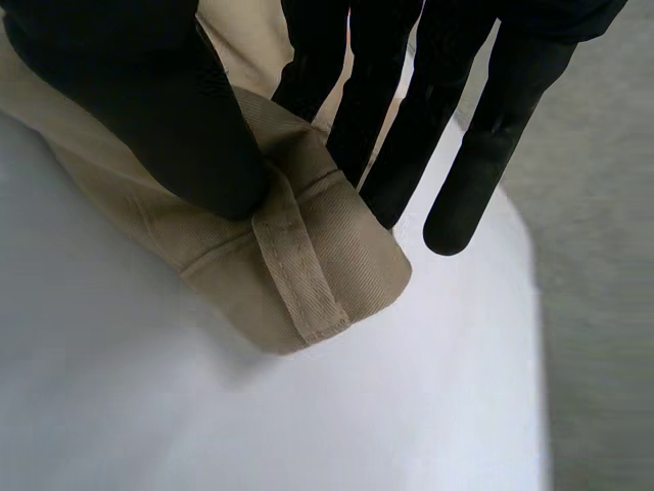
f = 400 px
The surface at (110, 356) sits 0.129 m from the camera.
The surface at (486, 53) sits 0.566 m from the camera.
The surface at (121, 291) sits 0.140 m from the camera.
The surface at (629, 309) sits 0.655 m from the camera.
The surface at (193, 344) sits 0.151 m from the camera.
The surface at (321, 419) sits 0.178 m from the camera.
